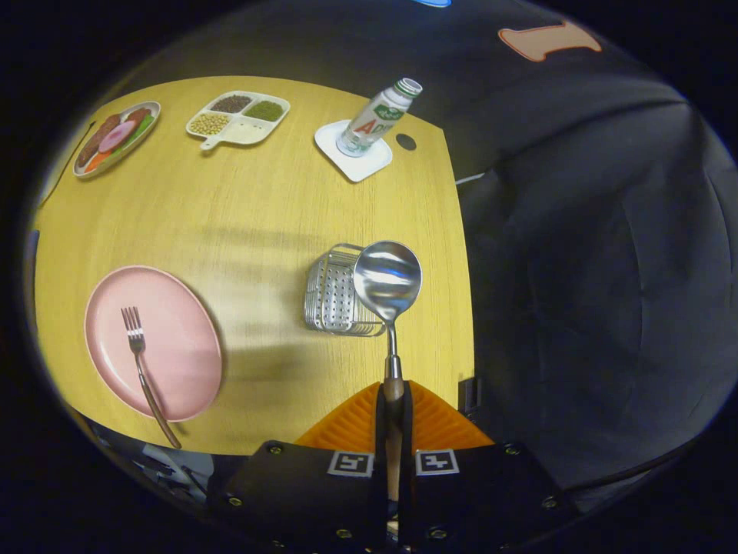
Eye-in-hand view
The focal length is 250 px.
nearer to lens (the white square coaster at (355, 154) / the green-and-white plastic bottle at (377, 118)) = green-and-white plastic bottle
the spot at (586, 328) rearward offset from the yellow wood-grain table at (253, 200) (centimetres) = 20.6
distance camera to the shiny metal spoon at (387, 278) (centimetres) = 14.6
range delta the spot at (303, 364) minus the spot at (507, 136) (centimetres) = -24.4
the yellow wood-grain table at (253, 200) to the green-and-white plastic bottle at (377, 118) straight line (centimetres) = 22.7
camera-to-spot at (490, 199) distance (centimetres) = 75.4
